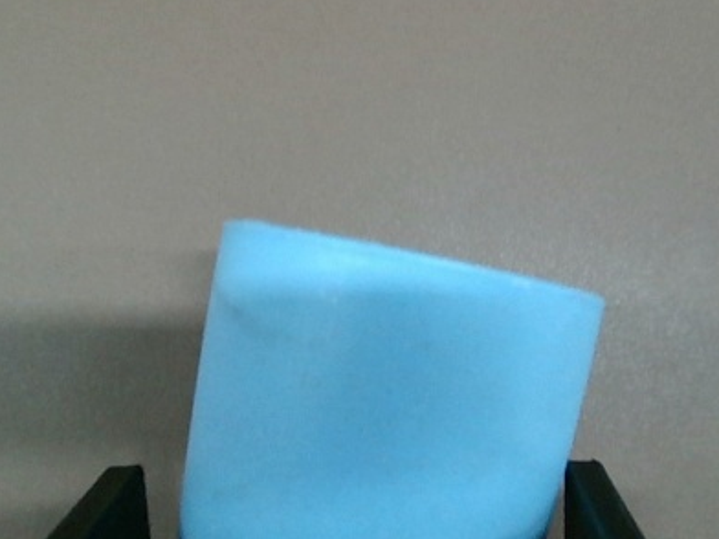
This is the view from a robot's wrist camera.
Operator: Need depth of pixel column 277, row 340 from the camera. I need it in centimeters. Just the number.
Robot: 11.9
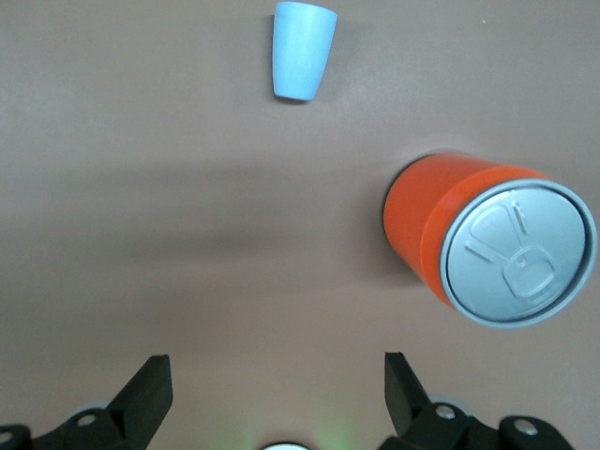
Operator: Need depth of pixel column 562, row 336 from the camera. I need it in centimeters. Just the number.
Robot: 63.9
